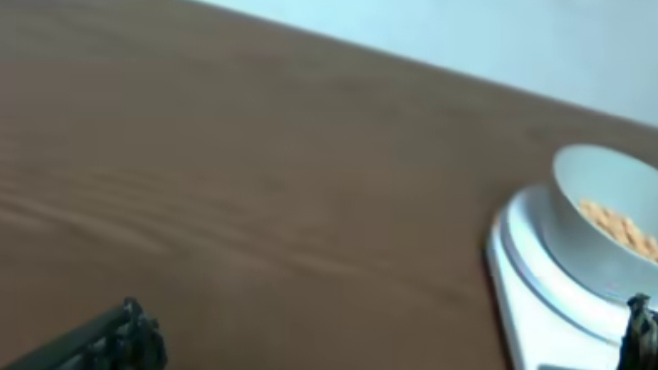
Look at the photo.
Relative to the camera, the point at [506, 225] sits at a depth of 351 mm.
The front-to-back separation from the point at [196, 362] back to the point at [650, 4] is 279 mm.
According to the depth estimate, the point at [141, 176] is 358 mm from the camera.
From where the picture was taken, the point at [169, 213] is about 340 mm away.
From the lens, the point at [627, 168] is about 367 mm away.
